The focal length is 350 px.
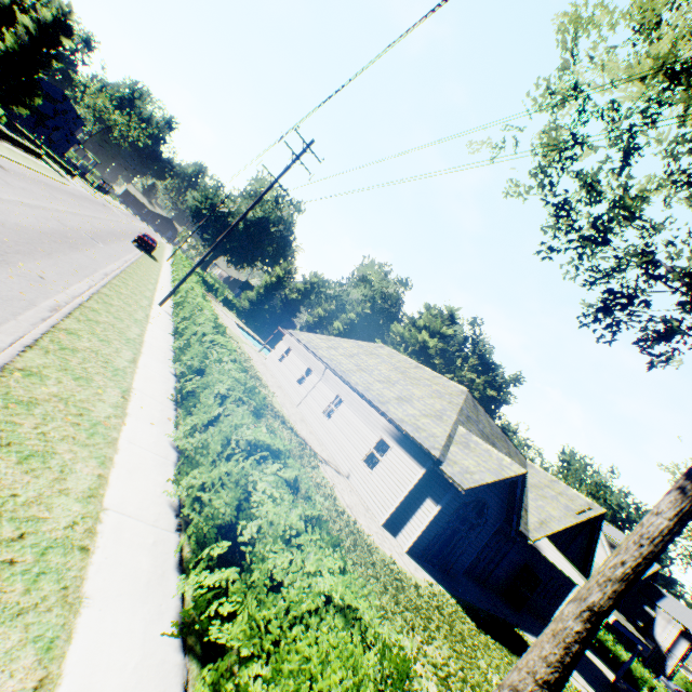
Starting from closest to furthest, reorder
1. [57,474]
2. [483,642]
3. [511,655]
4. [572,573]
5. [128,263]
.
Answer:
[57,474] → [483,642] → [511,655] → [572,573] → [128,263]

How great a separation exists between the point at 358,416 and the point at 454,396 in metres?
5.93

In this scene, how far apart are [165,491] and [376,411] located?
12.4 metres

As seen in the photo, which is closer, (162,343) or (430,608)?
(430,608)

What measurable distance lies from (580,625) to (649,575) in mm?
62336

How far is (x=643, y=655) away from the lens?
144 ft

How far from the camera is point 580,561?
23.3 meters

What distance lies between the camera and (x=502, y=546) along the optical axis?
18.2 metres

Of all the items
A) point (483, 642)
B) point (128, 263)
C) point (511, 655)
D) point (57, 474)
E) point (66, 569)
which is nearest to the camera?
point (66, 569)

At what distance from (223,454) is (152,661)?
2728mm

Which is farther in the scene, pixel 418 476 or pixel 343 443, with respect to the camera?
pixel 343 443

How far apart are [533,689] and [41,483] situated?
882 centimetres

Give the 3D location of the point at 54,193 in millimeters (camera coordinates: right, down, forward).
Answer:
(-20739, -10889, 24625)

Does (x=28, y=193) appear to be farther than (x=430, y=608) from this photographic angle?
Yes

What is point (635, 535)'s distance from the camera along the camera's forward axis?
22.4ft

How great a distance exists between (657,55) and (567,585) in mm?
28822

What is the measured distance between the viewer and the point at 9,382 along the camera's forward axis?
512 cm

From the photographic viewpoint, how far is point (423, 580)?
11750 mm

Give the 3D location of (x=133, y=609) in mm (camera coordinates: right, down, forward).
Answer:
(-2236, 2770, 3641)

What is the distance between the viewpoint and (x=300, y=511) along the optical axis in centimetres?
423

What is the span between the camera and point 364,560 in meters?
9.34

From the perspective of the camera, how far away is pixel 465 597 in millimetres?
13734

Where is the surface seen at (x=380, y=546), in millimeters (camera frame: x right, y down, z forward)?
(1121, 6603, 11391)
